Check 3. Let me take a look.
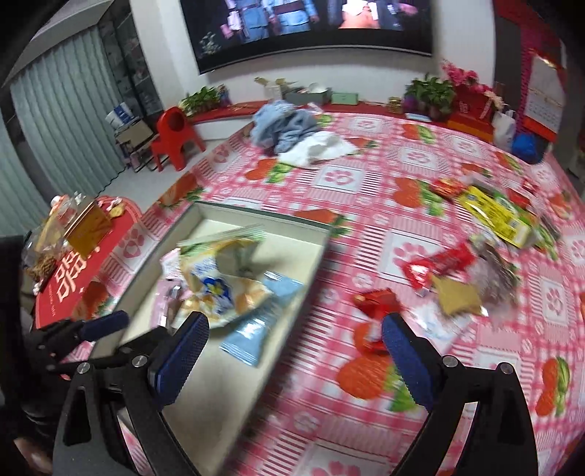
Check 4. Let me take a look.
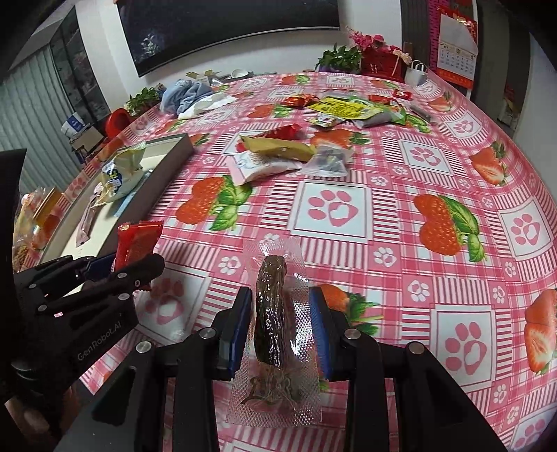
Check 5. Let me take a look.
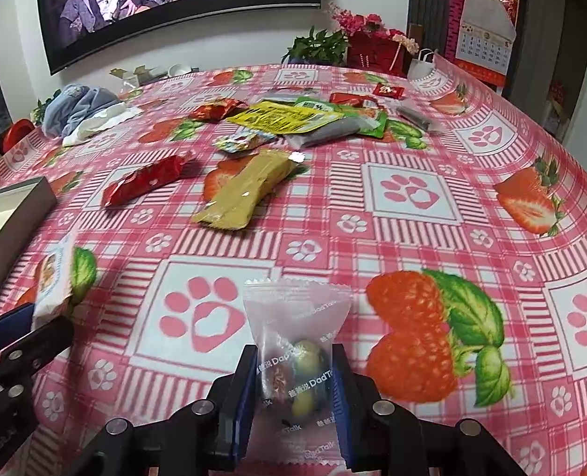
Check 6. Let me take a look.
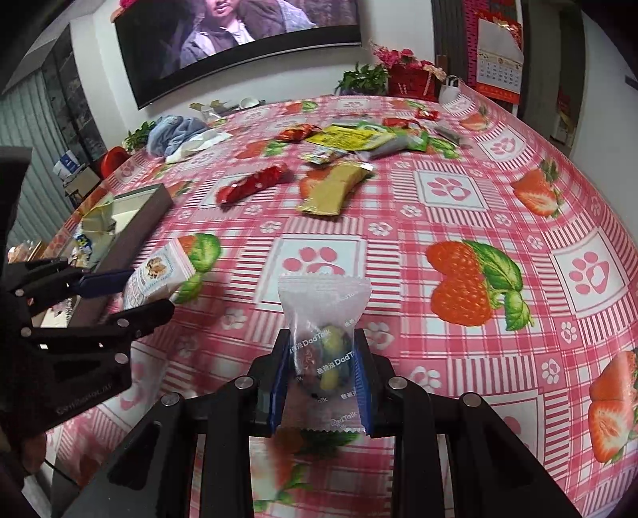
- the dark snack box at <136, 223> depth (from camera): 23 cm
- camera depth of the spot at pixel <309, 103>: 53 cm
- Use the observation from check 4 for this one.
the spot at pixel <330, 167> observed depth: 20 cm
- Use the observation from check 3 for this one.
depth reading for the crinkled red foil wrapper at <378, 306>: 18 cm
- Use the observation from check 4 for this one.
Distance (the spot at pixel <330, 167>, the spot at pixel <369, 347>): 18 cm
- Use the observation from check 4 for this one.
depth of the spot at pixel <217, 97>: 44 cm
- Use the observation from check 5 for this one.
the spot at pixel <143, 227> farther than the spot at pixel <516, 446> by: 11 cm
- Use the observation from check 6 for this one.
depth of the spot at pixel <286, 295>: 12 cm
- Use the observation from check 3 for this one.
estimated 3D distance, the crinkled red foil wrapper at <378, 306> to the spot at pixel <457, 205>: 22 cm
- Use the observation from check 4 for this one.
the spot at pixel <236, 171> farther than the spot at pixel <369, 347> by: 16 cm
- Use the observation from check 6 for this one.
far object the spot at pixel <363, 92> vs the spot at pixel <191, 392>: the spot at pixel <363, 92>
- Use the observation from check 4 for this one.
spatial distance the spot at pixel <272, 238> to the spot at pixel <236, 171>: 9 cm
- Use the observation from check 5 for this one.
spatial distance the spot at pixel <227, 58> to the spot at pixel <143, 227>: 161 cm
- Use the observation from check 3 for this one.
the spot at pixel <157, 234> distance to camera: 31 cm
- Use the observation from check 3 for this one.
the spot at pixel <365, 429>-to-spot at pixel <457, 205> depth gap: 13 cm
